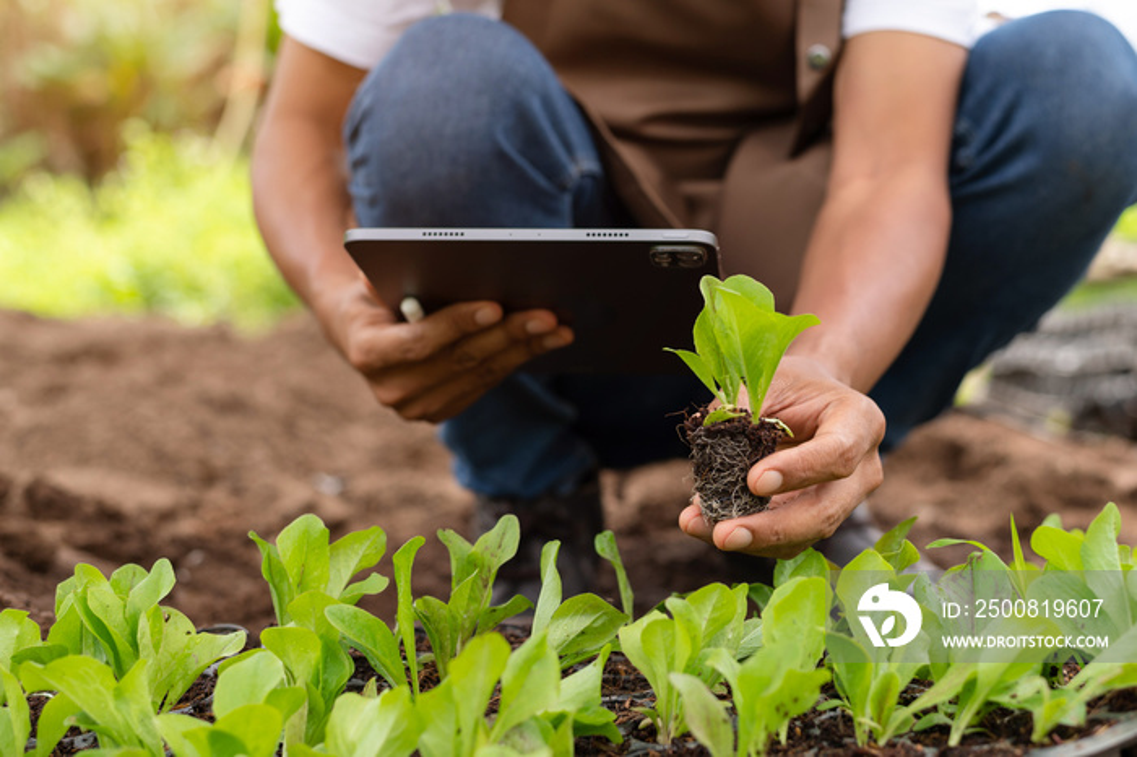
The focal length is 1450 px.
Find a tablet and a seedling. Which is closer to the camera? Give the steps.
Tablet: at (556, 278), depth ≈ 98.6 cm
Seedling: at (731, 371), depth ≈ 80.4 cm
Comparison: 80.4 < 98.6
Closer: seedling
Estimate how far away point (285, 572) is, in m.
0.854
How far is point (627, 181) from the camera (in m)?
1.204
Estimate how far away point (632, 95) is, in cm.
124.8
